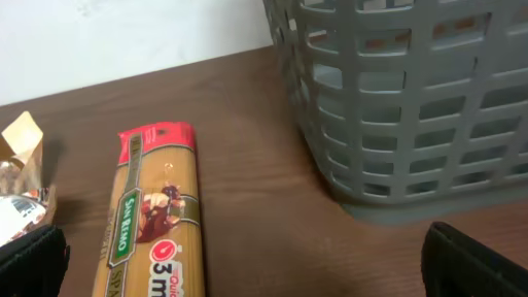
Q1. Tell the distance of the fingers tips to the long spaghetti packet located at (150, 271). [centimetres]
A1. My estimate: 16.4 cm.

